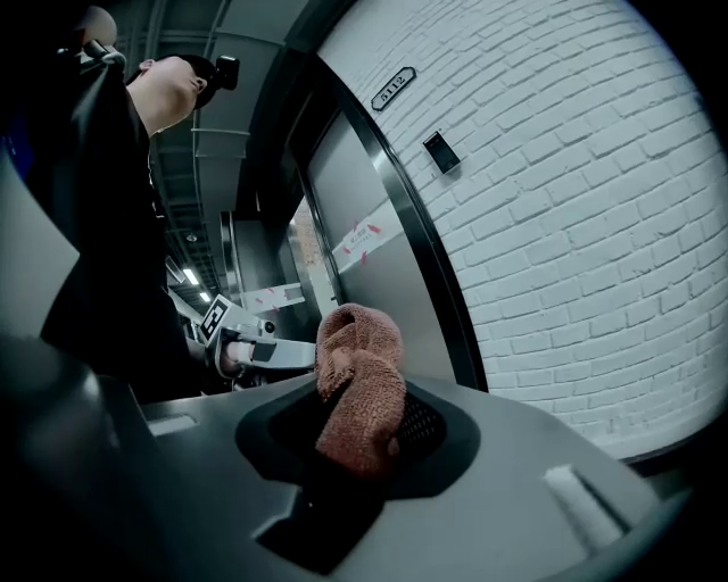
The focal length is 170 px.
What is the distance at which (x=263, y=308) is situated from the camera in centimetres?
187.7

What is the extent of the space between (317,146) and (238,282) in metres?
1.740

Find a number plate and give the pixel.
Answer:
[394,88]

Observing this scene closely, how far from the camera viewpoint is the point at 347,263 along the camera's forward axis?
1.314m

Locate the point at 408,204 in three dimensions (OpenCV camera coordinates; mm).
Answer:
(159, -307, 575)

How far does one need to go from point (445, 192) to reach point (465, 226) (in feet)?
0.457

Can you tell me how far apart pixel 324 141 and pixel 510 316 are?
6.169ft

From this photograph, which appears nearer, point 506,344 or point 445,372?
point 506,344

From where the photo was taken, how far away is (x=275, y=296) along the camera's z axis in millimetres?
2016

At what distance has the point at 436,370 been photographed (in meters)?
0.853

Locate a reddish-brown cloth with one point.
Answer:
(362, 382)

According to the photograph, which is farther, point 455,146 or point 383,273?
point 383,273

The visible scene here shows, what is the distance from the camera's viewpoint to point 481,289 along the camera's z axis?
48.6cm

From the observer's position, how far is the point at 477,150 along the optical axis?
0.397 m

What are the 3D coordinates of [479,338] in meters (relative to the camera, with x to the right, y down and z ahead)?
(0.388, 0.167, 0.510)

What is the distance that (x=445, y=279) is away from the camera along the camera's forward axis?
1.744 ft

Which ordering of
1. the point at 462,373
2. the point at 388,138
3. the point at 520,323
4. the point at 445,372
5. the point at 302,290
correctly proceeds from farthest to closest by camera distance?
the point at 302,290, the point at 445,372, the point at 388,138, the point at 462,373, the point at 520,323

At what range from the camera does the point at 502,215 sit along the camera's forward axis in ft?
1.317

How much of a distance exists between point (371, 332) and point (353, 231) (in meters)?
1.179
